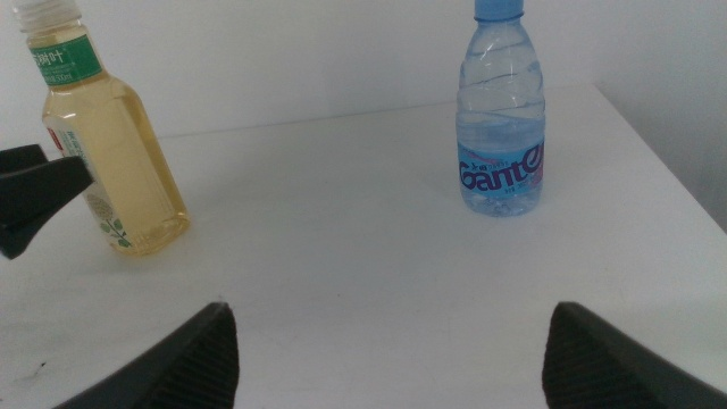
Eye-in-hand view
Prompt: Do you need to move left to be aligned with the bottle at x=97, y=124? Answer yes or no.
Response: yes

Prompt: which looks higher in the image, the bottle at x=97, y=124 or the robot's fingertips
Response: the bottle at x=97, y=124

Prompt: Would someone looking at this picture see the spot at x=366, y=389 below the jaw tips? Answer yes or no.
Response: yes

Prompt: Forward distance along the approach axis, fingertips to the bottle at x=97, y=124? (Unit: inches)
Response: ~10.5 inches

